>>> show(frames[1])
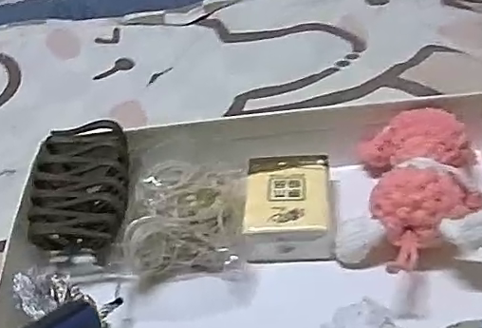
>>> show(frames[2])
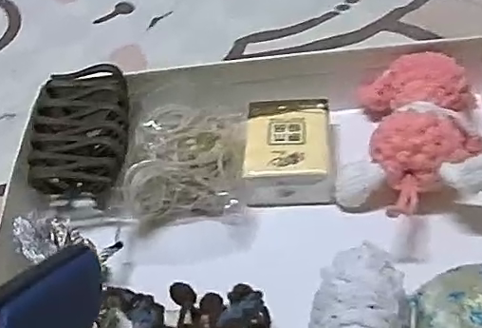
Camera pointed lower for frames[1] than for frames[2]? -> no
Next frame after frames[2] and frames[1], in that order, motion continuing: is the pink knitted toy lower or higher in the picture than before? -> lower
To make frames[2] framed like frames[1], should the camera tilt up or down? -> up
